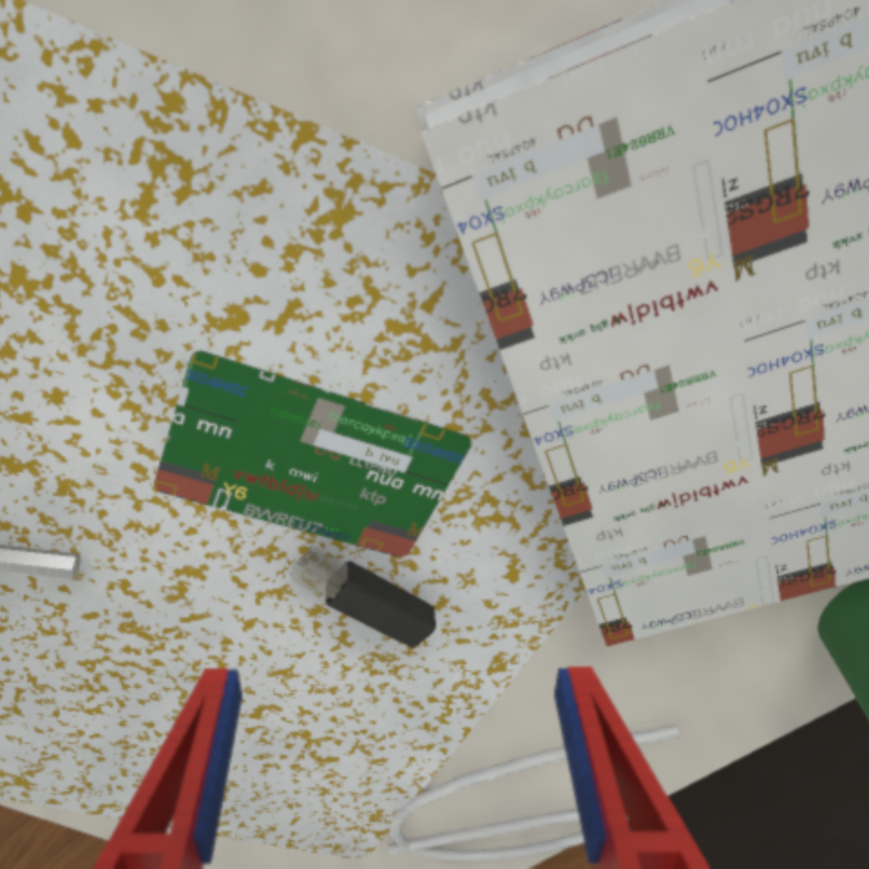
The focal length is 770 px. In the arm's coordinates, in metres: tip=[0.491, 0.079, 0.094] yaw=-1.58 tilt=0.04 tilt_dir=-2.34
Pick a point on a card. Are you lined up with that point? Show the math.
Card: pixel (305, 457)
Spot straight below the gripper: (383, 347)
Error right in the image: about -0.025 m
Error up in the image: about -0.037 m
Image right, in the arm's axes = (cos(yaw), sin(yaw)) = (cos(-1.58), sin(-1.58)) = (-0.009, -1.000)
Image up, in the arm's axes = (-sin(yaw), cos(yaw)) = (1.000, -0.009)
Move = error right * image right + error up * image up = -0.025 * (-0.009, -1.000) + (-0.037) * (1.000, -0.009) = (-0.037, 0.025) m
New position = tip + move = (0.491, 0.079) + (-0.037, 0.025) = (0.454, 0.104) m
Distance to move = sqrt((-0.037)^2 + 0.025^2) = 0.045 m
Lined up (within 0.02 m)? 0.045 >= 0.02, so no
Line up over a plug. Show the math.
Plug: pixel (366, 598)
Spot straight below the gripper: (383, 347)
Error right in the image: about -0.007 m
Error up in the image: about -0.088 m
Image right, in the arm's axes = (cos(yaw), sin(yaw)) = (cos(-1.58), sin(-1.58)) = (-0.009, -1.000)
Image up, in the arm's axes = (-sin(yaw), cos(yaw)) = (1.000, -0.009)
Move = error right * image right + error up * image up = -0.007 * (-0.009, -1.000) + (-0.088) * (1.000, -0.009) = (-0.088, 0.008) m
New position = tip + move = (0.491, 0.079) + (-0.088, 0.008) = (0.403, 0.087) m
Distance to move = sqrt((-0.088)^2 + 0.008^2) = 0.088 m
Lined up to begin with (within 0.02 m)? 0.088 >= 0.02, so no
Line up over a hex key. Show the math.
Hex key: pixel (4, 558)
Spot straight below the gripper: (383, 347)
Error right in the image: about -0.123 m
Error up in the image: about -0.071 m
Image right, in the arm's axes = (cos(yaw), sin(yaw)) = (cos(-1.58), sin(-1.58)) = (-0.009, -1.000)
Image up, in the arm's axes = (-sin(yaw), cos(yaw)) = (1.000, -0.009)
Move = error right * image right + error up * image up = -0.123 * (-0.009, -1.000) + (-0.071) * (1.000, -0.009) = (-0.070, 0.124) m
New position = tip + move = (0.491, 0.079) + (-0.070, 0.124) = (0.421, 0.203) m
Distance to move = sqrt((-0.070)^2 + 0.124^2) = 0.142 m
Lined up to begin with (within 0.02 m)? 0.142 >= 0.02, so no
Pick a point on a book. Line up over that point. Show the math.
Book: pixel (761, 285)
Spot straight below the gripper: (383, 347)
Error right in the image: about 0.089 m
Error up in the image: about 0.026 m
Image right, in the arm's axes = (cos(yaw), sin(yaw)) = (cos(-1.58), sin(-1.58)) = (-0.009, -1.000)
Image up, in the arm's axes = (-sin(yaw), cos(yaw)) = (1.000, -0.009)
Move = error right * image right + error up * image up = 0.089 * (-0.009, -1.000) + 0.026 * (1.000, -0.009) = (0.025, -0.089) m
New position = tip + move = (0.491, 0.079) + (0.025, -0.089) = (0.516, -0.010) m
Distance to move = sqrt(0.025^2 + (-0.089)^2) = 0.092 m
Lined up to begin with (within 0.02 m)? 0.092 >= 0.02, so no
